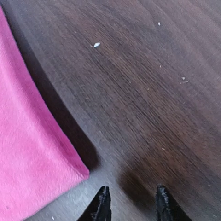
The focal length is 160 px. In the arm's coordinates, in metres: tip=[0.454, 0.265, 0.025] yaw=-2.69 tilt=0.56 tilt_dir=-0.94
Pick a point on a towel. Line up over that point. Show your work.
Towel: pixel (22, 152)
Where the gripper would land: (134, 187)
Error right in the image ≈ -0.087 m
Error up in the image ≈ 0.024 m
Image right, in the arm's axes = (cos(yaw), sin(yaw)) = (cos(-2.69), sin(-2.69)) = (-0.900, -0.436)
Image up, in the arm's axes = (-sin(yaw), cos(yaw)) = (0.436, -0.900)
Move = error right × image right + error up × image up = -0.087 × (-0.900, -0.436) + 0.024 × (0.436, -0.900) = (0.089, 0.016) m
Goal = tip + move = (0.454, 0.265) + (0.089, 0.016) = (0.543, 0.281) m
Length of the move = √(0.089² + 0.016²) = 0.090 m
Lined up already (within 0.02 m)? 0.090 ≥ 0.02, so no
